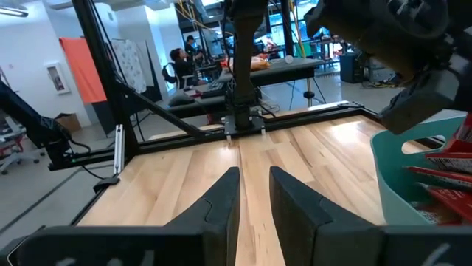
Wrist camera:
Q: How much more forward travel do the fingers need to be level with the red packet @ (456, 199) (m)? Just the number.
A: 0.116
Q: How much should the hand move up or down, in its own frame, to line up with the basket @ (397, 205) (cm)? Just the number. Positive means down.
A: +12.0
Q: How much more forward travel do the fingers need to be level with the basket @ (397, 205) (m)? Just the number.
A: 0.134
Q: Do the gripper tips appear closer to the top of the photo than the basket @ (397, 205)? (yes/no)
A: Yes
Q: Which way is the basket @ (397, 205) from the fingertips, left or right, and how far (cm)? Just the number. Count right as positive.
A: +17.9
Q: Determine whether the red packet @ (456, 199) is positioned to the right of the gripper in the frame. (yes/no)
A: Yes
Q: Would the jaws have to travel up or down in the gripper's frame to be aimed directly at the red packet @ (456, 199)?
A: down
